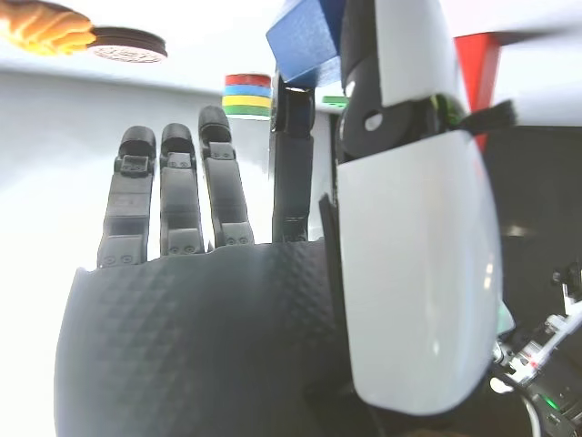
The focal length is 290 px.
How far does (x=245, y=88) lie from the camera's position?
272mm

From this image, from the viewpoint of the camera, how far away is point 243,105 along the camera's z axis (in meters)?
0.27
